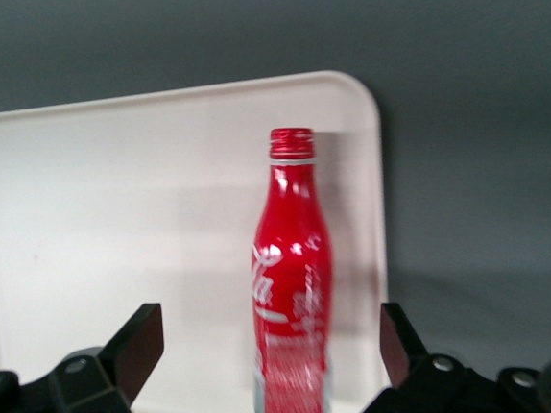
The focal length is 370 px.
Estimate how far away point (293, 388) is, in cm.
23.4
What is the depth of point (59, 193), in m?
0.332
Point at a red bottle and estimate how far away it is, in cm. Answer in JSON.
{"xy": [291, 240], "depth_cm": 22.6}
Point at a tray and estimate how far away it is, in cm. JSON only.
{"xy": [123, 202], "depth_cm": 31.5}
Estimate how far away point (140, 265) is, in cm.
31.5
